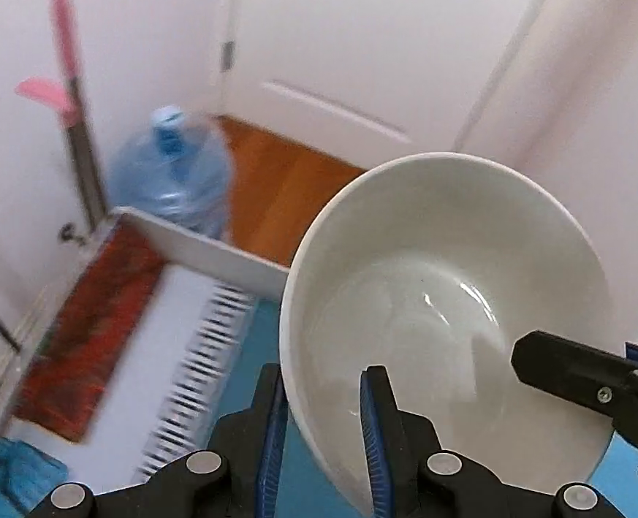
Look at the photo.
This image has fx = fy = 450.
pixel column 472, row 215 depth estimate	16.6 cm
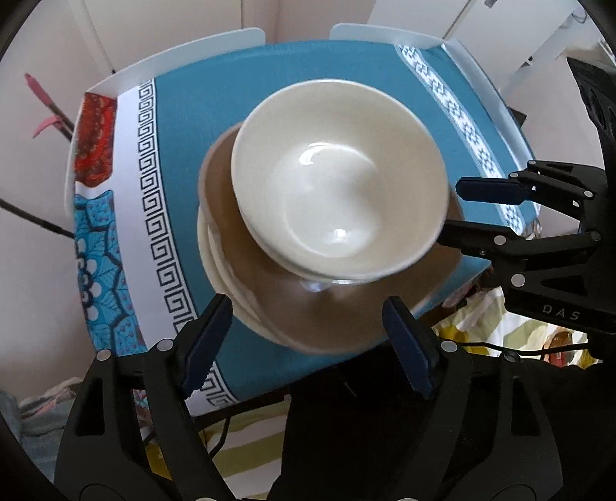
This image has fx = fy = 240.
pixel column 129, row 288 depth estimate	16.8 cm
